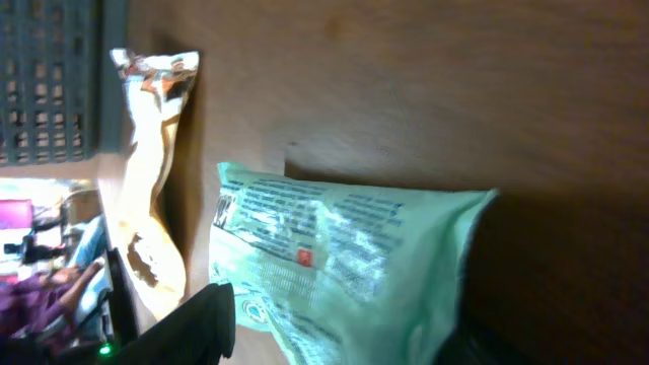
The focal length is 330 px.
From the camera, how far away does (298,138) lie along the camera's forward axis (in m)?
0.152

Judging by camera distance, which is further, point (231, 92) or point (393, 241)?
point (231, 92)

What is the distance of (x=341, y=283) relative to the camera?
0.088 metres

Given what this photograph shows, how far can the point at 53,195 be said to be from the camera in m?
2.186

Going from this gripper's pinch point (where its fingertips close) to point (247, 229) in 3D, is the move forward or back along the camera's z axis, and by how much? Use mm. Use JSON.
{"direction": "forward", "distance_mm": 22}

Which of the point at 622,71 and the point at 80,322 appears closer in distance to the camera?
the point at 622,71

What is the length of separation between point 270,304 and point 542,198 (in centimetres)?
8.2

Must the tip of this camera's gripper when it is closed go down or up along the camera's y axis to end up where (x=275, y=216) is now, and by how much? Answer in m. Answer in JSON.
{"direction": "up", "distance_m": 0.023}

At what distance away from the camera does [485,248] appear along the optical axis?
0.287 feet

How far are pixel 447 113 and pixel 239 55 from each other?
14.4 centimetres

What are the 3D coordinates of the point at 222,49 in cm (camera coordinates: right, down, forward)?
(-6.5, -8.7, 21.6)

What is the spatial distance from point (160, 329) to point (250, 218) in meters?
0.054

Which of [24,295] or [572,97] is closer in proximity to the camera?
[572,97]

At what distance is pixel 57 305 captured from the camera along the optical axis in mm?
1430

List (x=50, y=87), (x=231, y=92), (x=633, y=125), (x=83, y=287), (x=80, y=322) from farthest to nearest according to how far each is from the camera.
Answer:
(x=83, y=287) → (x=80, y=322) → (x=50, y=87) → (x=231, y=92) → (x=633, y=125)

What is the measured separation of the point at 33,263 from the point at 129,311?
75.79 inches

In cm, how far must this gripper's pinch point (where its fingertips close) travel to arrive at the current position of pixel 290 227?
2.4

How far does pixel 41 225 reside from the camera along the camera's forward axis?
1.971m

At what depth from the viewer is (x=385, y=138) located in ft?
0.371

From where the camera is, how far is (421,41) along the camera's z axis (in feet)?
0.333

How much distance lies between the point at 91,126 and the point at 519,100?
1.959ft

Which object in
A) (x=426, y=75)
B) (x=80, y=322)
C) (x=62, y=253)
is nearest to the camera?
(x=426, y=75)

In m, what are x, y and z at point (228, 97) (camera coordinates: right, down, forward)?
(-0.060, -0.054, 0.211)

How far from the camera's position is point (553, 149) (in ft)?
0.247

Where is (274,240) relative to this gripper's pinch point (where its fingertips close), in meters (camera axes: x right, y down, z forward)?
(-0.015, -0.015, 0.013)

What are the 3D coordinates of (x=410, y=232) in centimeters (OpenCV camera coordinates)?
(2.1, 1.2, 7.8)
